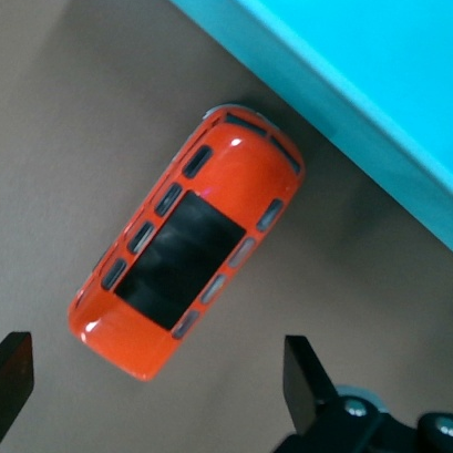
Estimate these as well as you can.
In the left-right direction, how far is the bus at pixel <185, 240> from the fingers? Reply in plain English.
Just about 0.009 metres to the right.
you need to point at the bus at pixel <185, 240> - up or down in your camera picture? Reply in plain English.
Up, toward the bus at pixel <185, 240>.
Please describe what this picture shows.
An orange toy vehicle with a dark panel on its roof rests on a grey surface beside a bright blue object, with black gripper parts visible at the lower edges.
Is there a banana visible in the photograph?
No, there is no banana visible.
